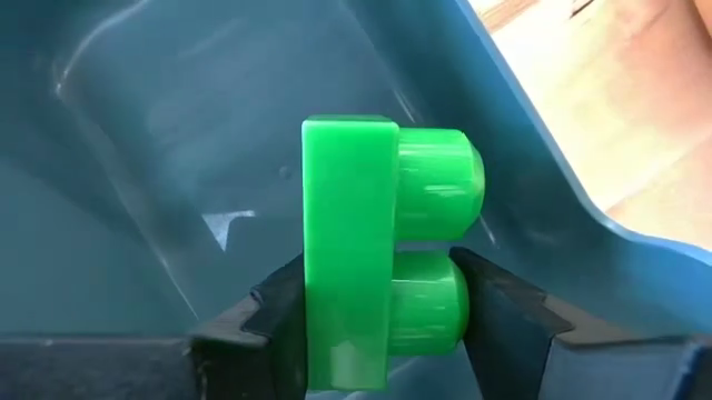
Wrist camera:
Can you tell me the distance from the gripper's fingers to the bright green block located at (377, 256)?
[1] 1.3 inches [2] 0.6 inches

[1]

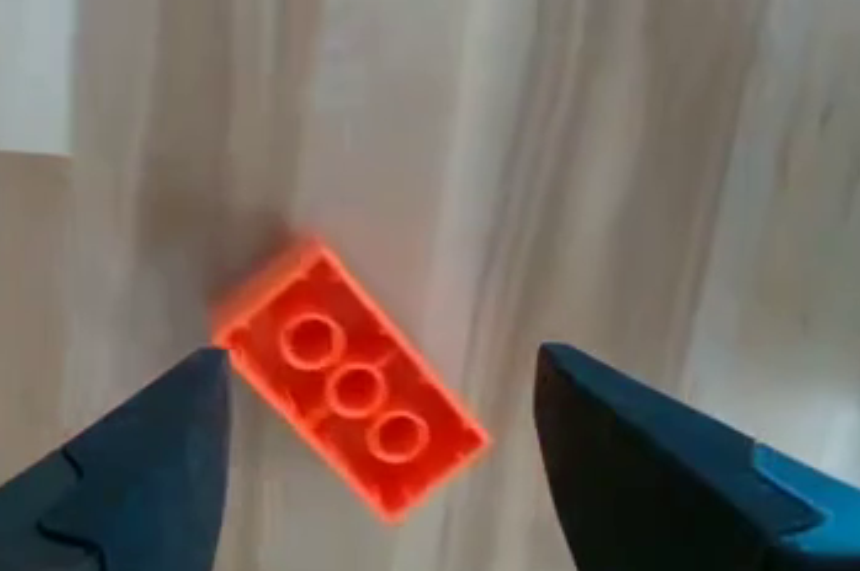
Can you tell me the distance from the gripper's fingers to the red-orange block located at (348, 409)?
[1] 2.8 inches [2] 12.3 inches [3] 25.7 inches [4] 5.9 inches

[1]

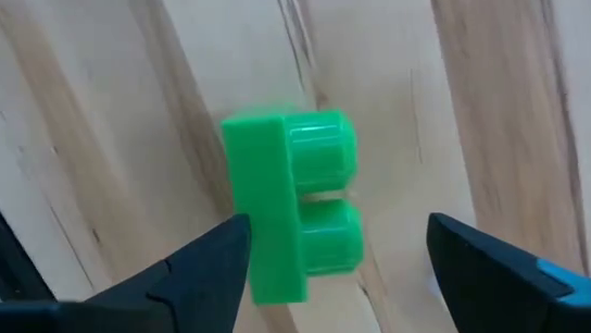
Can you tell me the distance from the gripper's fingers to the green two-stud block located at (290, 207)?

0.7 inches.

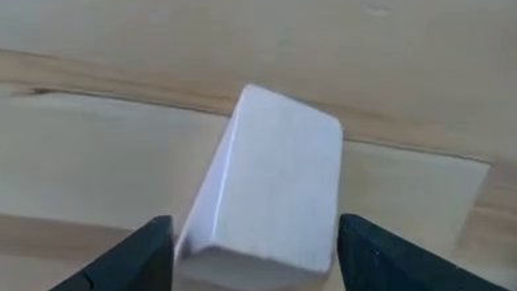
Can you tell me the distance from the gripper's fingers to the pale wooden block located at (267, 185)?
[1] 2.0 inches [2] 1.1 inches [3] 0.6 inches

[3]

